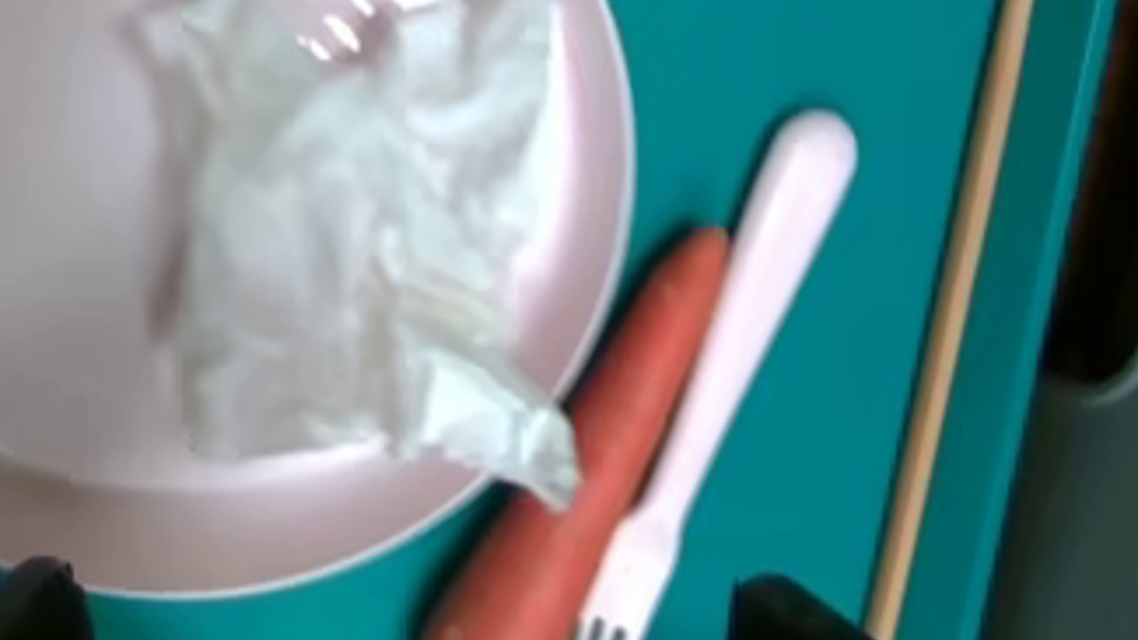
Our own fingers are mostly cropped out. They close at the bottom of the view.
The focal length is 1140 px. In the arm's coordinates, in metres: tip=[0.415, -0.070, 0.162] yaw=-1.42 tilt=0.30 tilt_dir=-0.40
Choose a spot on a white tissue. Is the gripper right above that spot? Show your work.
White tissue: at (372, 159)
Where the gripper would land: (288, 230)
Gap right in the image ≈ 0.019 m
Gap up in the image ≈ 0.015 m
Image right, in the arm's axes = (cos(yaw), sin(yaw)) = (cos(-1.42), sin(-1.42)) = (0.150, -0.989)
Image up, in the arm's axes = (-sin(yaw), cos(yaw)) = (0.989, 0.150)
Move = gap right × image right + gap up × image up = 0.019 × (0.150, -0.989) + 0.015 × (0.989, 0.150) = (0.018, -0.017) m
Goal = tip + move = (0.415, -0.070) + (0.018, -0.017) = (0.433, -0.087) m
Distance to move = √(0.018² + (-0.017)²) = 0.025 m
Lined up (within 0.02 m)? 0.025 ≥ 0.02, so no
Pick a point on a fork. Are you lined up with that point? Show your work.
Fork: at (807, 173)
Where the gripper would land: (288, 230)
Gap right in the image ≈ 0.120 m
Gap up in the image ≈ 0.011 m
Image right, in the arm's axes = (cos(yaw), sin(yaw)) = (cos(-1.42), sin(-1.42)) = (0.150, -0.989)
Image up, in the arm's axes = (-sin(yaw), cos(yaw)) = (0.989, 0.150)
Move = gap right × image right + gap up × image up = 0.120 × (0.150, -0.989) + 0.011 × (0.989, 0.150) = (0.029, -0.117) m
Goal = tip + move = (0.415, -0.070) + (0.029, -0.117) = (0.444, -0.187) m
Distance to move = √(0.029² + (-0.117)²) = 0.121 m
Lined up (within 0.02 m)? 0.121 ≥ 0.02, so no
